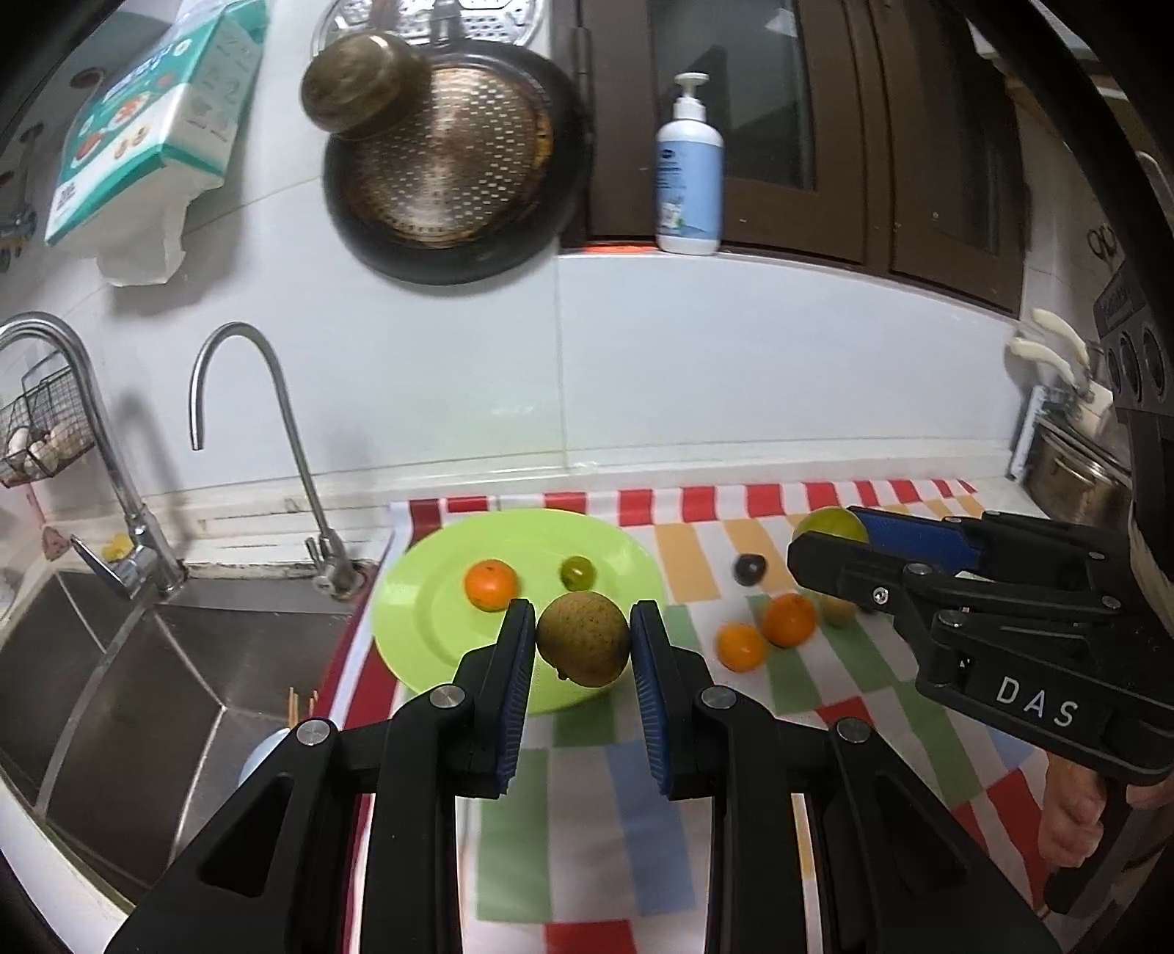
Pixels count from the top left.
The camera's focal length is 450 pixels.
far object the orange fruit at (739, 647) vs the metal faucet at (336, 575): the metal faucet
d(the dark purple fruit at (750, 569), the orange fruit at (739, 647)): 0.091m
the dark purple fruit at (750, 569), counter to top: 0.020m
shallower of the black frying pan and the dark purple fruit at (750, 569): the black frying pan
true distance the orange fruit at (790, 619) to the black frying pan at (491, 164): 0.388m
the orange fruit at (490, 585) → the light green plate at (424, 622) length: 0.059m
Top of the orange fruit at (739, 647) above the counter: 0.027m
